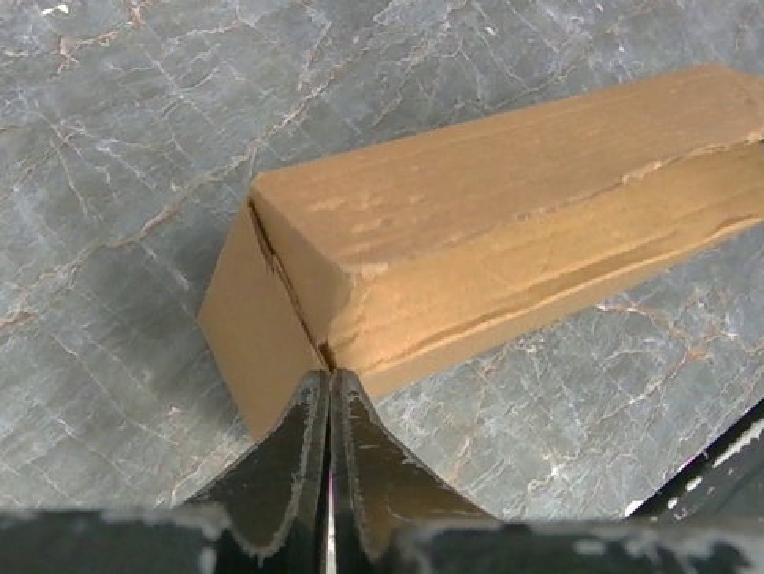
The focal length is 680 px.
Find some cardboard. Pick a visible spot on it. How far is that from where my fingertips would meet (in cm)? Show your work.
Where the fingertips would meet: pixel (329, 387), depth ≈ 14.9 cm
Cardboard: pixel (451, 235), depth ≈ 15.2 cm
Forward = object depth - fingertip depth = 15.2 - 14.9 = 0.3 cm
Right of the fingertips ≈ 2.7 cm
Down from the fingertips ≈ -3.3 cm
Distance = √(forward² + right² + down²) = √(0.3² + 2.7² + (-3.3)²) = 4.3 cm
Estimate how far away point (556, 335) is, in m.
0.304
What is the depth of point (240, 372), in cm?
21.8
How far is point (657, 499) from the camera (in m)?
0.313
